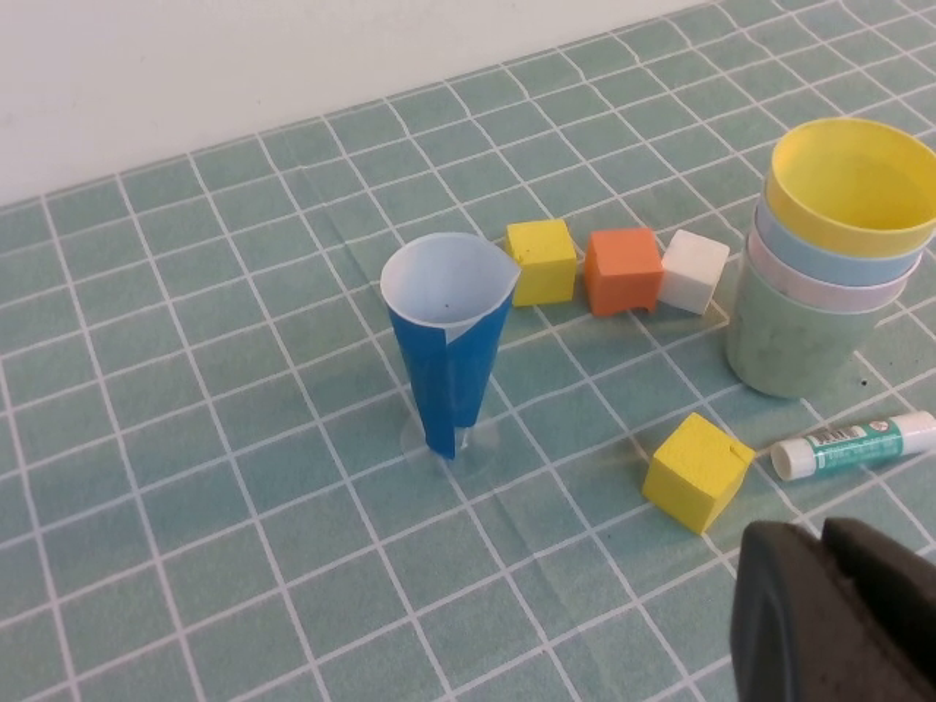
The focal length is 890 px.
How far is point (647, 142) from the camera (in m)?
0.619
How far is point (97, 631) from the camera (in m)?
0.397
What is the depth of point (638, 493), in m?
0.444
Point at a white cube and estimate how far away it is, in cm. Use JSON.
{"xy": [693, 259], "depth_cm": 50.6}
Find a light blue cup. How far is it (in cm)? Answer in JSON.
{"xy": [821, 263], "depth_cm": 39.0}
